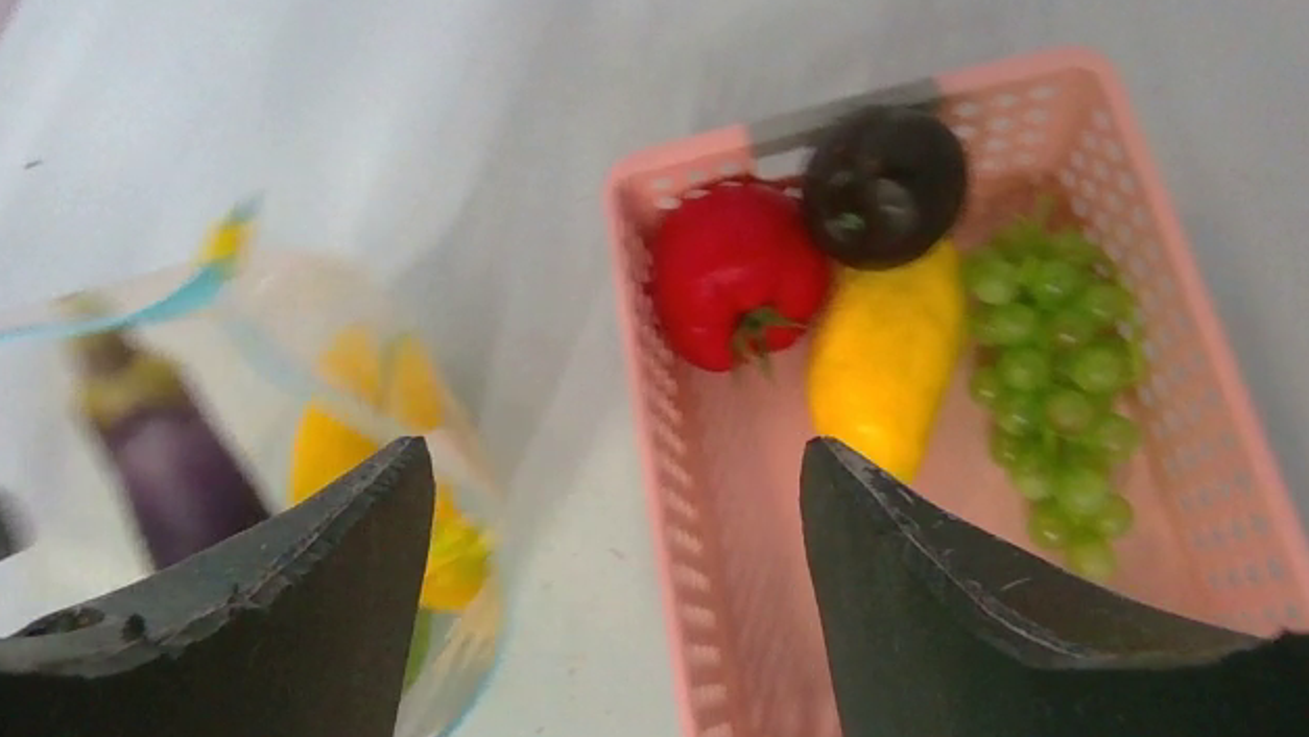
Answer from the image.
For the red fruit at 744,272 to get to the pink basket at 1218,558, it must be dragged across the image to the right.
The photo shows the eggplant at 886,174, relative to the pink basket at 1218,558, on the left.
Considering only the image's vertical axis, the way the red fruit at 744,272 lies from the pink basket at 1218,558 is up.
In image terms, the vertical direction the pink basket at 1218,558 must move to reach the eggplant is up.
